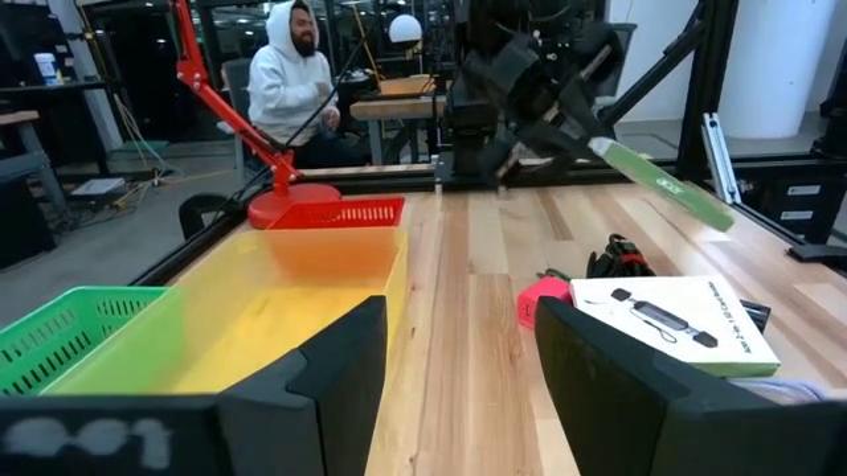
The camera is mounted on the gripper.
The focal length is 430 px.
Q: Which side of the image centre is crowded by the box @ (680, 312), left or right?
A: right
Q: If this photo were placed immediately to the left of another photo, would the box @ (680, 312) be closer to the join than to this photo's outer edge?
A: yes
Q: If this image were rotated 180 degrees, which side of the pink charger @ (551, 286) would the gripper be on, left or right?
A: right
